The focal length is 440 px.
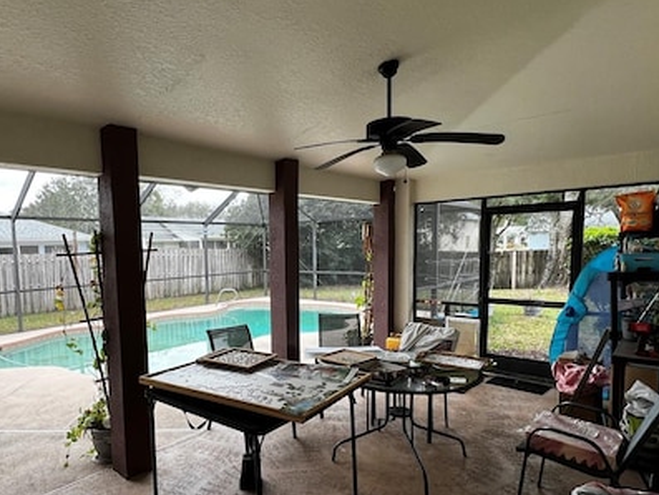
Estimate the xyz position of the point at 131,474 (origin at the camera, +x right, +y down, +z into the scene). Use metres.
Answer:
(-1.36, 1.56, 2.68)

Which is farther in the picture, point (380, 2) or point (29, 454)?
point (29, 454)

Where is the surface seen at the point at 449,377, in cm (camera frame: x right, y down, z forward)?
(75, 87, 297)

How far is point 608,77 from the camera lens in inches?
113

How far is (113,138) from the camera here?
2725mm

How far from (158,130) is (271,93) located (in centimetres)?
99

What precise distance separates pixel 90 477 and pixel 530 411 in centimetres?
377

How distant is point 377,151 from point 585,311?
269 centimetres

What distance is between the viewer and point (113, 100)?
7.66 feet

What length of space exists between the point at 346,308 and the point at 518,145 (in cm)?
578

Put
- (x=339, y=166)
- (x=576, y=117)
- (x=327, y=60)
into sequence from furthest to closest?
(x=339, y=166), (x=576, y=117), (x=327, y=60)

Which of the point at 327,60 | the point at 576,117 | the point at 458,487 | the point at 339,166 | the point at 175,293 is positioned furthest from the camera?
the point at 175,293

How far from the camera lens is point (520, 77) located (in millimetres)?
2692

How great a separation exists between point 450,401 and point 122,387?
10.2ft

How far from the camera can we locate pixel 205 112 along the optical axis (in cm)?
270

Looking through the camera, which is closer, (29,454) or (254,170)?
(29,454)

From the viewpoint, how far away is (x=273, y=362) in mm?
2380

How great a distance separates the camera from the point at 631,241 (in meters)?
3.94

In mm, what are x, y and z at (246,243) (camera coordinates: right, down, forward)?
(-2121, -76, 10547)

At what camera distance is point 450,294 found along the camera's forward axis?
5.79m

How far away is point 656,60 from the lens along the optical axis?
8.81 ft

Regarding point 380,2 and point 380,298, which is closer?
point 380,2

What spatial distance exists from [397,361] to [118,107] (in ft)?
8.11
